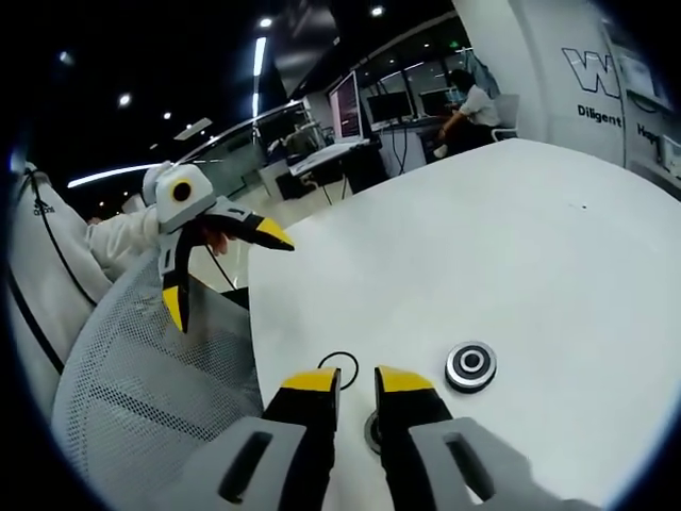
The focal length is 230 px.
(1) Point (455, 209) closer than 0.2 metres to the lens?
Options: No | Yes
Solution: No
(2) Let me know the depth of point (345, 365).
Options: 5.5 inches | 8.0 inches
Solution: 8.0 inches
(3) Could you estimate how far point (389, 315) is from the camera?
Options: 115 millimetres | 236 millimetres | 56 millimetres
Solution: 236 millimetres
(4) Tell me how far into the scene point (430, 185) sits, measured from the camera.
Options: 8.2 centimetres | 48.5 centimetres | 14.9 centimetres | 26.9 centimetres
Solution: 48.5 centimetres
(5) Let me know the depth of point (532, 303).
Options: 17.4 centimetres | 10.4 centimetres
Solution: 17.4 centimetres
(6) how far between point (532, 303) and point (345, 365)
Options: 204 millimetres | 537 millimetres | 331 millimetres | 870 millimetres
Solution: 204 millimetres
